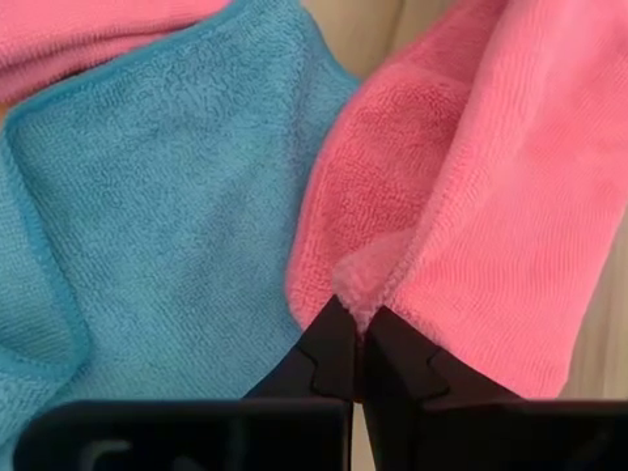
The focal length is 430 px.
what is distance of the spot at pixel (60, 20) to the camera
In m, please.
Depth: 0.152 metres.

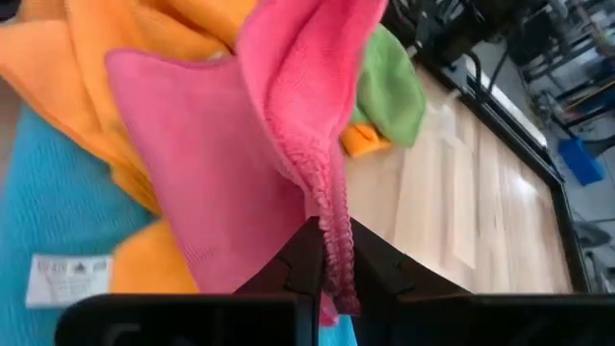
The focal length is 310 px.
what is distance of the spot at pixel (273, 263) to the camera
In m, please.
Depth: 0.071 metres.

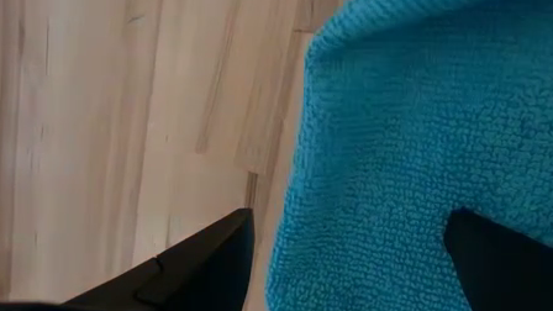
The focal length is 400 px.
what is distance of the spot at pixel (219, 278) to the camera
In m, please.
Depth: 0.079 metres.

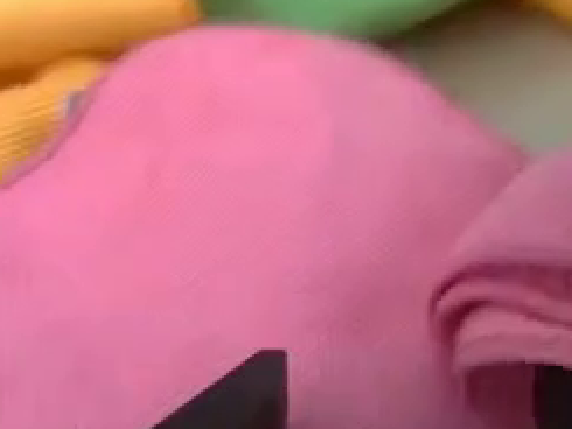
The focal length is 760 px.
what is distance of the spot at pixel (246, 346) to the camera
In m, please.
Depth: 0.130 metres.

